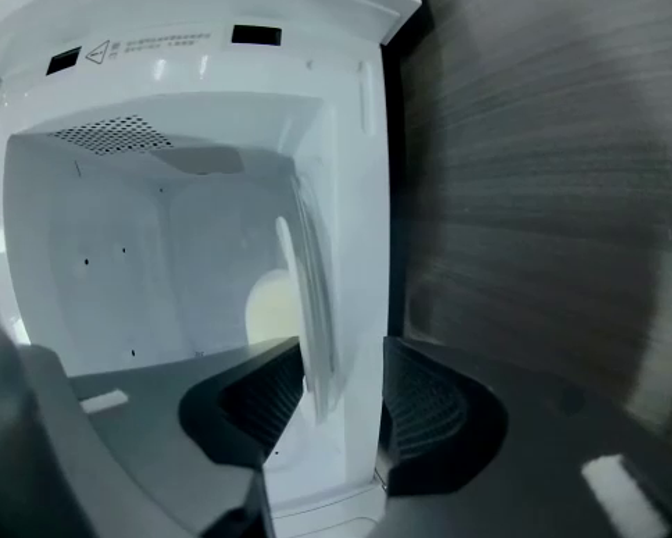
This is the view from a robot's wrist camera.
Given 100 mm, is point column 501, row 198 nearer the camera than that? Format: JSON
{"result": true}
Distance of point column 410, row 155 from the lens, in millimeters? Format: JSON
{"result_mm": 101}
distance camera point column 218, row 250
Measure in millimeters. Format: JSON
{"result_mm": 283}
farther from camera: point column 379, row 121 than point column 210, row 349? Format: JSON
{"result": false}
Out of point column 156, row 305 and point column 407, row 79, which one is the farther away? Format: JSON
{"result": "point column 156, row 305"}
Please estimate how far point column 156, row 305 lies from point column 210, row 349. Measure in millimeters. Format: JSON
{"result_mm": 124}
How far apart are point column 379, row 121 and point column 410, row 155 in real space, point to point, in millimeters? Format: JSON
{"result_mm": 26}
